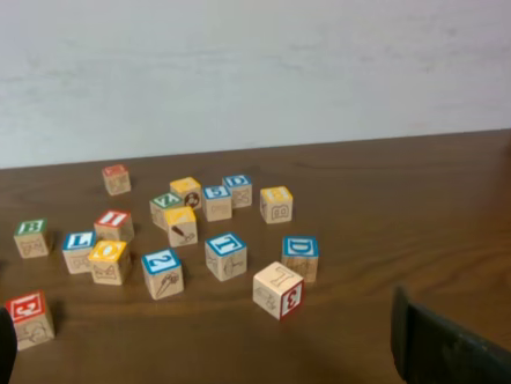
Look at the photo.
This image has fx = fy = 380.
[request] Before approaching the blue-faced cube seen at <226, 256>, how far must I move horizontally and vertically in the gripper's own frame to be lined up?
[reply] Right by 0.8 inches; down by 4.4 inches
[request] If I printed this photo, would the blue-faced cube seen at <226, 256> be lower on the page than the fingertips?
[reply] No
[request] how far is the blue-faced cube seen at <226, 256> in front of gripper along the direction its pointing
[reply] Approximately 8.7 inches
